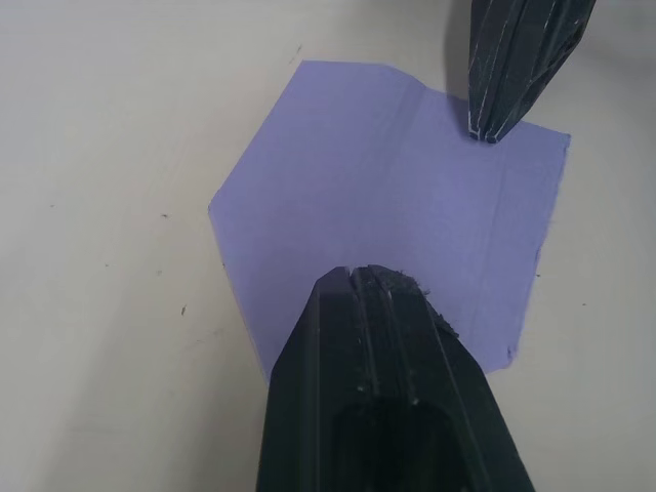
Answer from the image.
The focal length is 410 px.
Estimate the distance from the camera to pixel (549, 173). Give it in centimeters. Number only.
=> 11.4
How much farther into the scene does pixel (477, 234) lie than pixel (463, 388)? Give it in centimeters. Number only.
=> 4.3
Next: pixel (344, 106) or pixel (135, 351), which is closer to the camera?
=> pixel (135, 351)
camera to pixel (391, 437) distance pls
Give it in centimeters. Number only.
=> 5.5
What distance separates pixel (406, 322) from the camera? Give it in centimeters. Number only.
=> 6.7
Not the pixel distance, the real one: how far is pixel (549, 173) from pixel (344, 106)? Give it in centimeters. Number only.
=> 6.3
